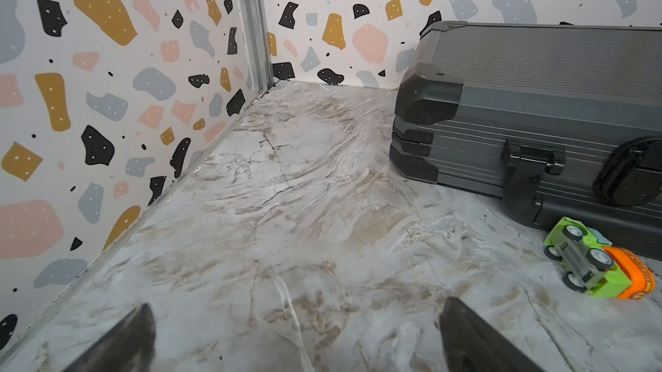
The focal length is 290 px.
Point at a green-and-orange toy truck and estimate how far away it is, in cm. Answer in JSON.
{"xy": [605, 270], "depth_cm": 18.4}
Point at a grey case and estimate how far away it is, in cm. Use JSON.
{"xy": [522, 102], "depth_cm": 21.5}
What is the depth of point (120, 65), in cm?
31.8
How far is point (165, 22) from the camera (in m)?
0.362
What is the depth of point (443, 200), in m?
0.274
